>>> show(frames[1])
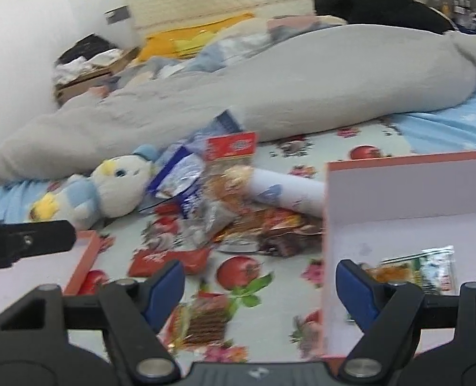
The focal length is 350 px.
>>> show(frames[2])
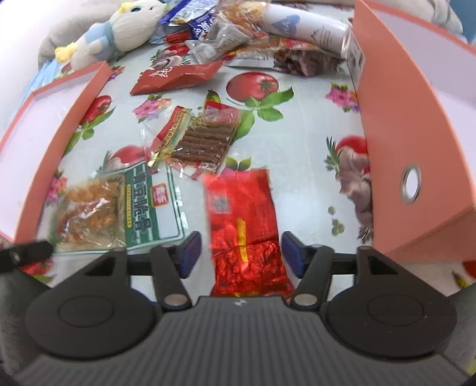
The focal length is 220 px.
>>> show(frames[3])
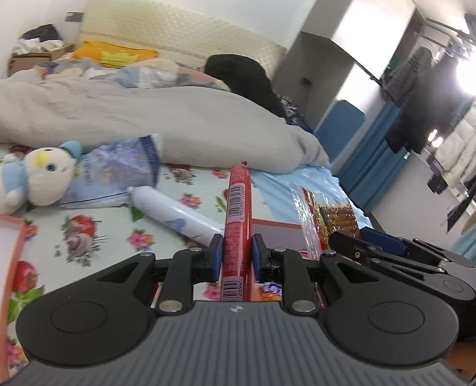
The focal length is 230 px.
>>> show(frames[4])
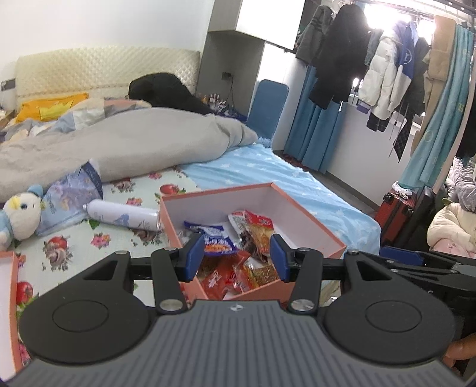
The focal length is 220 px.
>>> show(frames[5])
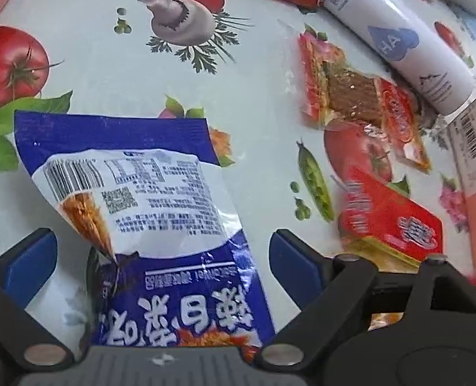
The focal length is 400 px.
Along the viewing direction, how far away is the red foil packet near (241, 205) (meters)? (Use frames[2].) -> 0.15 m
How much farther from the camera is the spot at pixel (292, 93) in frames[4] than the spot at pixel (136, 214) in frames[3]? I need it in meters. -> 1.87 m
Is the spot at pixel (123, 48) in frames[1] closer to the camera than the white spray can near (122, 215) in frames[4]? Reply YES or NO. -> NO
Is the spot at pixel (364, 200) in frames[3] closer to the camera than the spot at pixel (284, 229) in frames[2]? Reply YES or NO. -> NO
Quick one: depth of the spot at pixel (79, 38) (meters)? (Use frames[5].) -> 0.23 m
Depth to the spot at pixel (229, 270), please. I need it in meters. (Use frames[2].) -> 0.13 m
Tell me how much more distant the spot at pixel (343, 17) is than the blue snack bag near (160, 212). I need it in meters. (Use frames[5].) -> 0.19 m
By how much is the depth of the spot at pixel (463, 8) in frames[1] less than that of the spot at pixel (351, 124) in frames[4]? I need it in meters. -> 0.53 m
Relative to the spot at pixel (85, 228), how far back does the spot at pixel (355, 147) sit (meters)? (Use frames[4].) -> 1.69 m
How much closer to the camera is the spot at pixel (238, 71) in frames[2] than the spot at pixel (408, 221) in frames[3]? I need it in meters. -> 1.54 m
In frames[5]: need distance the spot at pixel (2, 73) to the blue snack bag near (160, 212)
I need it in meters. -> 0.13 m
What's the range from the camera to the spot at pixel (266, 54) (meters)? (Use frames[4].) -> 1.85 m
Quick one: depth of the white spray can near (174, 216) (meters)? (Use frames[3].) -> 0.45 m
